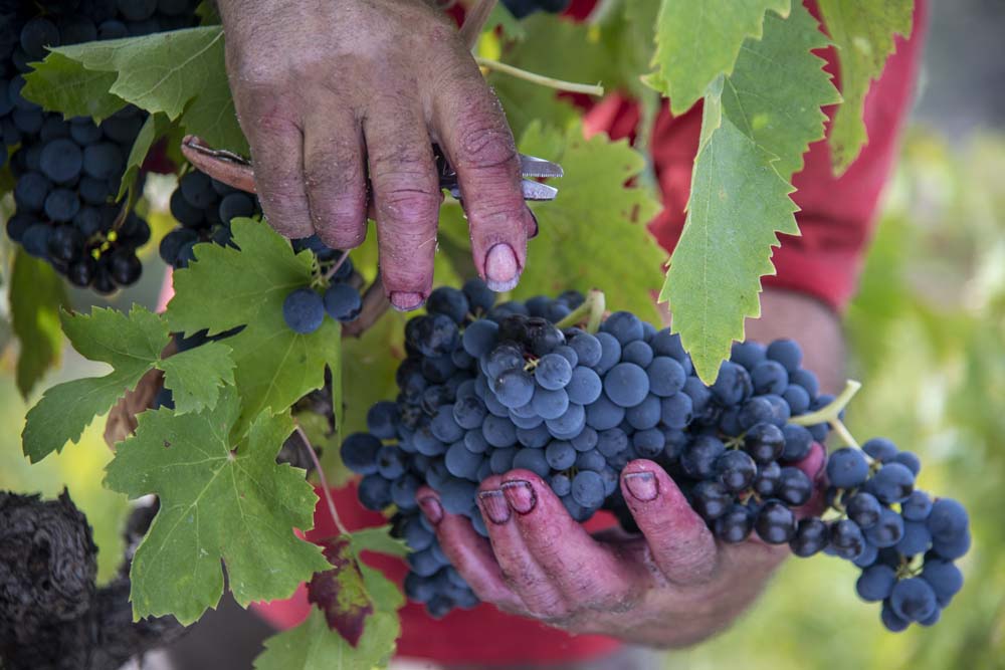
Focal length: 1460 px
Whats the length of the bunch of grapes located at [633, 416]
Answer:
24.1 centimetres
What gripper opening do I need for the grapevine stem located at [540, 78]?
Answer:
0.5 centimetres
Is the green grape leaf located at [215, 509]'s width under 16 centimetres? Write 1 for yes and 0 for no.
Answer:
1
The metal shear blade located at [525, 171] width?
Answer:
1.6 centimetres
